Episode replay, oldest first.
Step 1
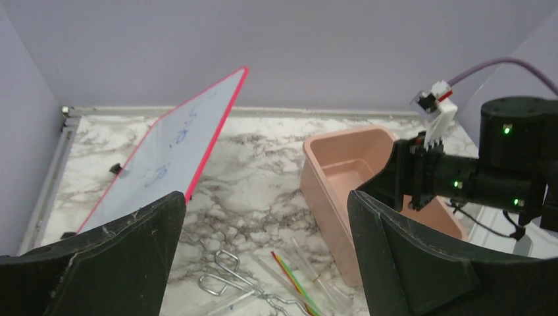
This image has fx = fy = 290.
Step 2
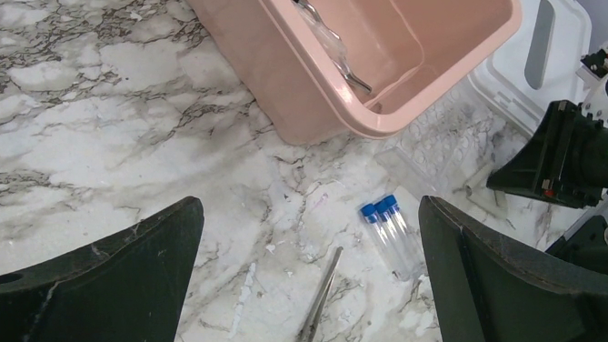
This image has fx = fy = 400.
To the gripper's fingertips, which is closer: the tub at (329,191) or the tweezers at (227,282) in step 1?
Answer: the tub
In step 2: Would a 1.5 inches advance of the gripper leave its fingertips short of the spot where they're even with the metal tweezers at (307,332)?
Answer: no
